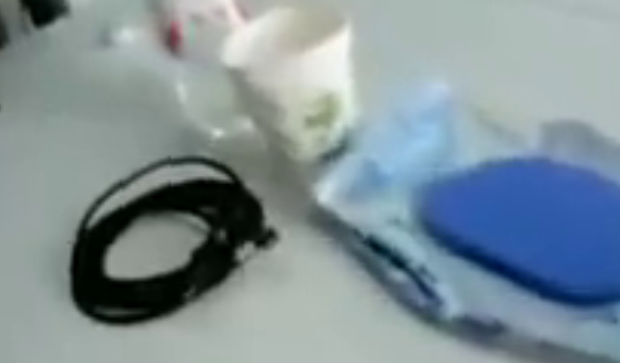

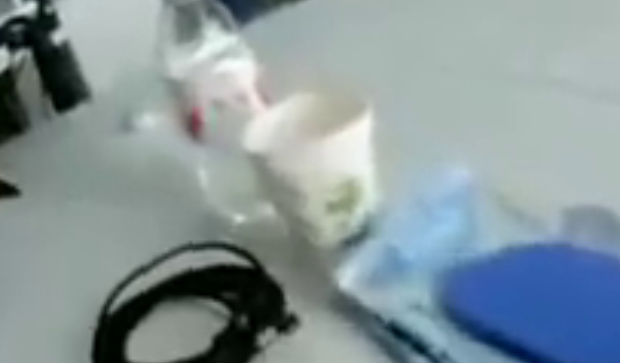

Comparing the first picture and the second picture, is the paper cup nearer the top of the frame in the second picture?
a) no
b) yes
a
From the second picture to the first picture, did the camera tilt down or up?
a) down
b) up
a
